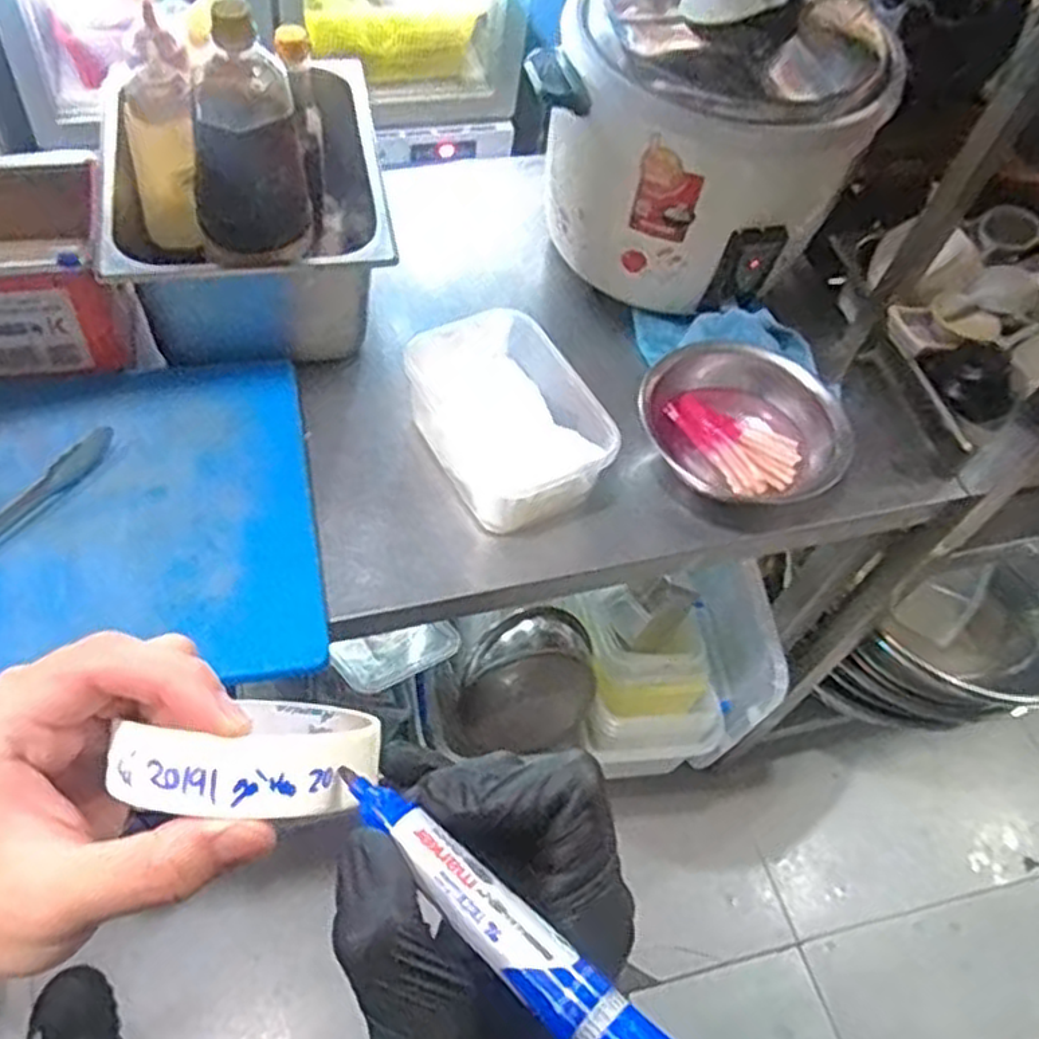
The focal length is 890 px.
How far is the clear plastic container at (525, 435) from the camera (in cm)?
84.7
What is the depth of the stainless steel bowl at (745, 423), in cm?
84.0
